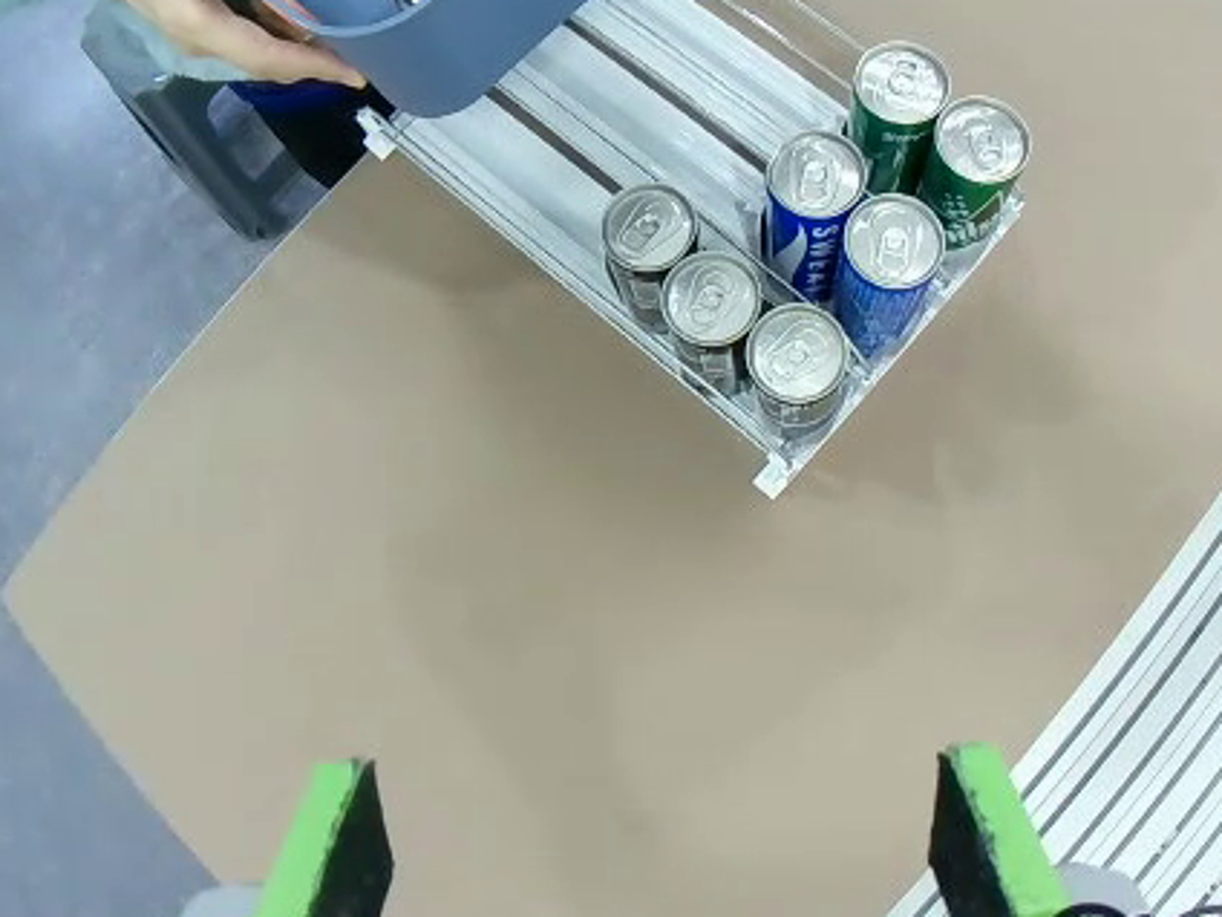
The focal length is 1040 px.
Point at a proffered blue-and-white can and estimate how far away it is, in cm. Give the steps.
Location: (819, 168)
Edge pixels: (770, 202), (842, 224)
Span in pixels = sqrt((842 - 770)^2 + (224 - 202)^2) = 75 px
Physical span ≈ 3.8 cm
Distance from the camera = focal length * physical span / span in pixels = 1040 * 3.8 / 75 = 52.7 cm
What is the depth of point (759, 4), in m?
0.691
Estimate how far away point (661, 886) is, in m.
0.592
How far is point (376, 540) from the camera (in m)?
0.646
